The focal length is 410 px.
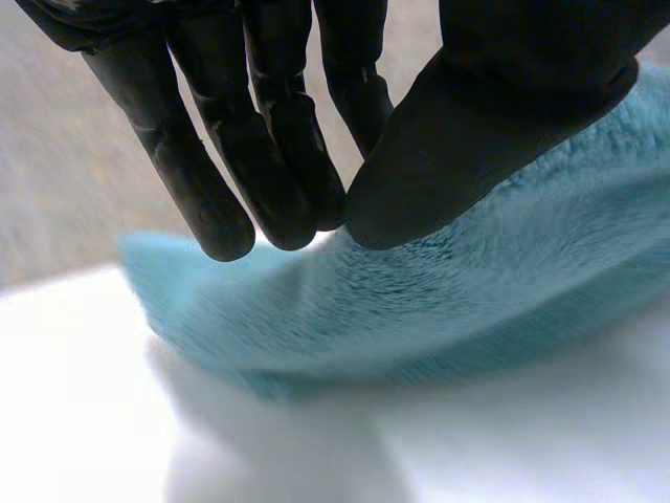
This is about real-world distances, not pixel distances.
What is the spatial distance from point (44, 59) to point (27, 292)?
1.127 ft

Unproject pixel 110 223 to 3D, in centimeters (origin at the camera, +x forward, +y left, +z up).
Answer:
(66.5, 36.7, 5.1)

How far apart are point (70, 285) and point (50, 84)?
0.298 metres

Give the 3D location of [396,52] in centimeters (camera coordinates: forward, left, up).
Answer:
(73.3, -10.8, 36.2)

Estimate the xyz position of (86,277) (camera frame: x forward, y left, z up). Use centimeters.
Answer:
(67.2, 41.1, -3.7)

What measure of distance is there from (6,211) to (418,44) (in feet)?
2.400

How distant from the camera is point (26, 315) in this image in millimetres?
534

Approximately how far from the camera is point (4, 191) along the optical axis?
0.613m

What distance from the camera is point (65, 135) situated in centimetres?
62.0

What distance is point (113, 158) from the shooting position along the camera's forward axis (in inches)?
25.38

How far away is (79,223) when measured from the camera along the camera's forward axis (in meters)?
0.651

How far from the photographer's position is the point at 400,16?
0.720 metres

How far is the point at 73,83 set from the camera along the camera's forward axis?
1.994ft

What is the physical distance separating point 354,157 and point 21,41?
52.6 cm

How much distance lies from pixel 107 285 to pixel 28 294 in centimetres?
13.3

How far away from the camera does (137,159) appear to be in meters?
0.655

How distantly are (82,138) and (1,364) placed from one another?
14.23 inches

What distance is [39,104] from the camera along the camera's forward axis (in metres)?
0.601
